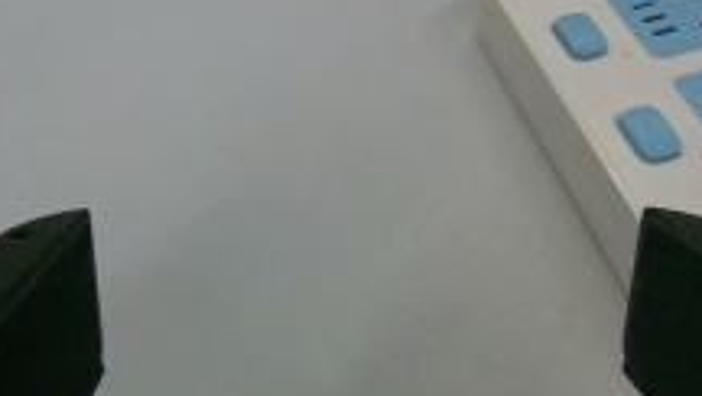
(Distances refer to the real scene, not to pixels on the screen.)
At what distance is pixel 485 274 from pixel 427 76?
84 millimetres

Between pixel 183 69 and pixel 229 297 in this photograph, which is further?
pixel 183 69

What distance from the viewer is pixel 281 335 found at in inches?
8.04

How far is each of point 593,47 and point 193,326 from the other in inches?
5.85

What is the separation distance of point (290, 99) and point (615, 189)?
0.12 m

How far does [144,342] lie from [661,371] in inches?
5.98

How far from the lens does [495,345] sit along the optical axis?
19.9 centimetres

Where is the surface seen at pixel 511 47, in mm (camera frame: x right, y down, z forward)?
(53, -51, 240)

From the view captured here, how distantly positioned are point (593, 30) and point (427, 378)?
0.12 m

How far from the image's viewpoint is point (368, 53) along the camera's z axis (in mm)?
269

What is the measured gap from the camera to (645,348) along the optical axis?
97 mm

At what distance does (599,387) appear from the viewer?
0.626ft

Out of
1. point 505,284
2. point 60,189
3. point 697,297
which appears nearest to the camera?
point 697,297

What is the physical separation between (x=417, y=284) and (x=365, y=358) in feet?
0.09

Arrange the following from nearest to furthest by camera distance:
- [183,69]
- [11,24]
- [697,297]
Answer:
[697,297] < [183,69] < [11,24]

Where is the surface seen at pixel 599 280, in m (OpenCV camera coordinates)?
(0.072, 0.024, 0.209)

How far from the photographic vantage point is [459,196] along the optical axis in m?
0.23

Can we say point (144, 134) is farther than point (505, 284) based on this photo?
Yes

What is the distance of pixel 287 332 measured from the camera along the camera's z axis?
0.20 meters

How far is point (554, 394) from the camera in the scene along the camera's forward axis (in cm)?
19.0

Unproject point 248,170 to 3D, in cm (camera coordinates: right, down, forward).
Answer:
(-3.5, -0.9, 24.0)

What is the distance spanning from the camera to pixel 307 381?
7.71 inches

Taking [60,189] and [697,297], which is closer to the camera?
[697,297]
